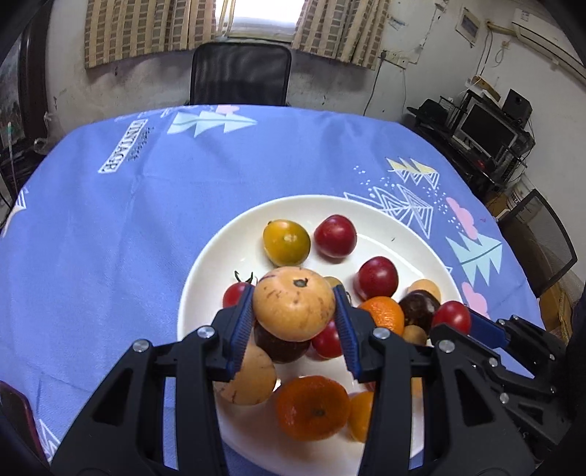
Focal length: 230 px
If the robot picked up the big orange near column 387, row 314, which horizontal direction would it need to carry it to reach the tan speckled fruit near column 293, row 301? left
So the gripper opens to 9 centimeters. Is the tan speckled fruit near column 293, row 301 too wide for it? no
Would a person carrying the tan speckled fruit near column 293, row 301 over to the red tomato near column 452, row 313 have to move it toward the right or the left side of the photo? right
